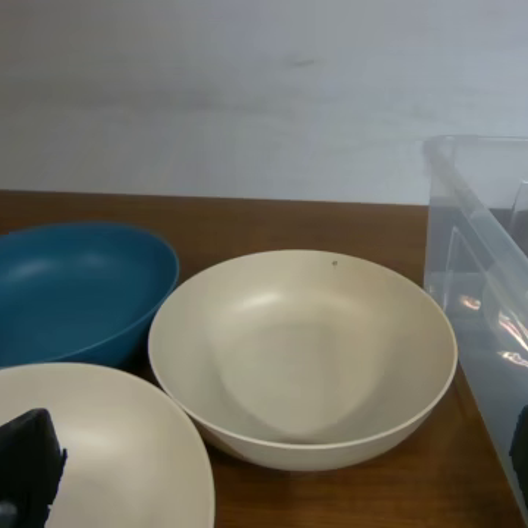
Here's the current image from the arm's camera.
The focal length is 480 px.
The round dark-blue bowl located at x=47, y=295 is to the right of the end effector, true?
nope

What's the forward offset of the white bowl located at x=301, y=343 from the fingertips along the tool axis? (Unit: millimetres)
241 mm or so.

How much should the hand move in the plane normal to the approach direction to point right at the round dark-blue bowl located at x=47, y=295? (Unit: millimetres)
It's 222 mm to the left and 142 mm down.

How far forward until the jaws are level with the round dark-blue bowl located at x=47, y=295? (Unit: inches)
11.9 in in the pointing direction.

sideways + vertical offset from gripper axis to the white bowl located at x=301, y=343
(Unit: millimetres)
In the gripper frame, pointing the fingers straight at the white bowl located at x=301, y=343 calls for a shift of 7 mm to the right and 150 mm down.

